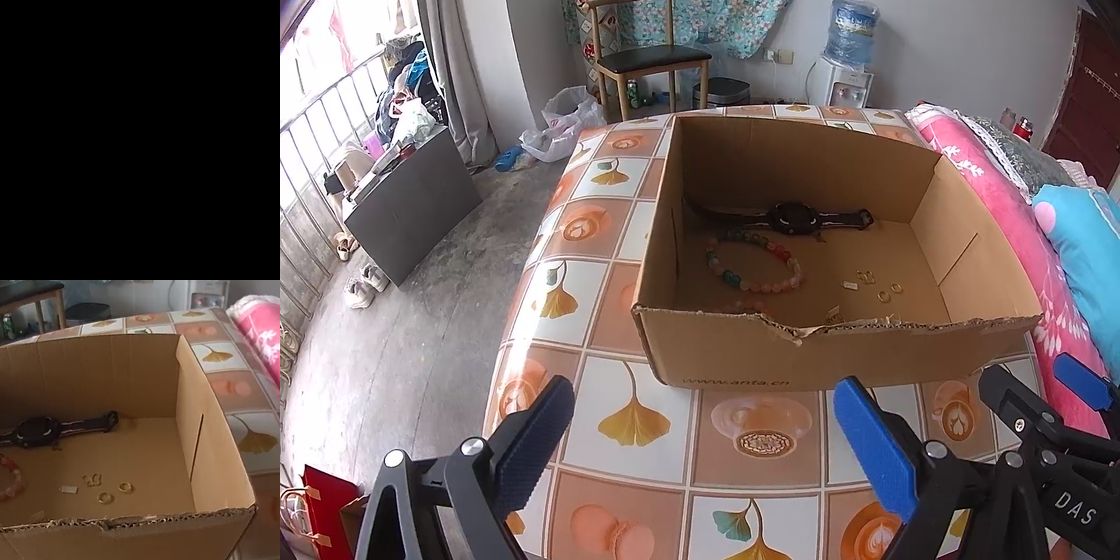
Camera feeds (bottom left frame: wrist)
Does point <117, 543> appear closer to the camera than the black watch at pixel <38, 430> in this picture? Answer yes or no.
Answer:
Yes.
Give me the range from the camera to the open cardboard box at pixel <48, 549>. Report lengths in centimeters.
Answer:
Relative to the camera, the open cardboard box at pixel <48, 549> sits at a depth of 15.9 cm.
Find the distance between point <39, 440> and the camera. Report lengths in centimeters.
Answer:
Relative to the camera, point <39, 440> sits at a depth of 34.0 cm.
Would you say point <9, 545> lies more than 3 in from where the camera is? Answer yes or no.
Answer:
Yes.
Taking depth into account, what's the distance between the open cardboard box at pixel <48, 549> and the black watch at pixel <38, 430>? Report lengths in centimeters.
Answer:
The black watch at pixel <38, 430> lies at a distance from the open cardboard box at pixel <48, 549> of about 20.9 cm.
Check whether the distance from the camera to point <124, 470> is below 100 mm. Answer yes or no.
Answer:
No.
